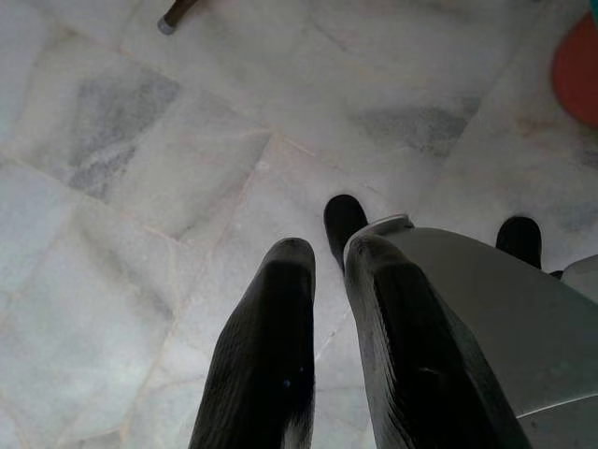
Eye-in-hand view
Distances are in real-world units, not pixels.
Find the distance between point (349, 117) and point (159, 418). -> 64.4 cm.
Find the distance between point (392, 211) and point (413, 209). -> 3.5 cm.
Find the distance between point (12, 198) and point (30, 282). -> 15.8 cm.
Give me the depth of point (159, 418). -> 69.7 cm.
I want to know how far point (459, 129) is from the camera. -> 64.8 cm.
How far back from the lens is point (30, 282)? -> 69.8 cm.
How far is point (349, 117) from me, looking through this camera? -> 65.4 cm.
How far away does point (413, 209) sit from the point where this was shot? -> 65.5 cm.
